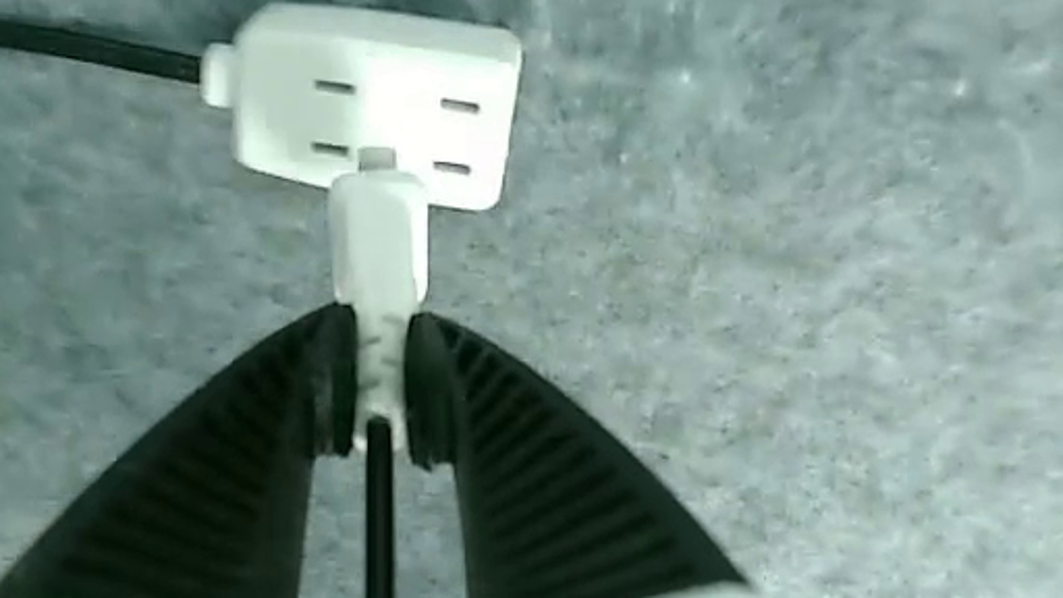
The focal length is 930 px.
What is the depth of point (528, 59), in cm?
17.5
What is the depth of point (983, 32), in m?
0.172
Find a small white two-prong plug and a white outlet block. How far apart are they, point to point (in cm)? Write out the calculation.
Small white two-prong plug: pixel (380, 243), depth ≈ 13.2 cm
White outlet block: pixel (376, 94), depth ≈ 16.3 cm
Offset across the image ≈ 2.4 cm
Depth offset = 16.3 - 13.2 = 3.1 cm
Straight-line distance = √(offset across the image² + depth offset²) = √(2.4² + 3.1²) = 3.9 cm
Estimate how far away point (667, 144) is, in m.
0.180
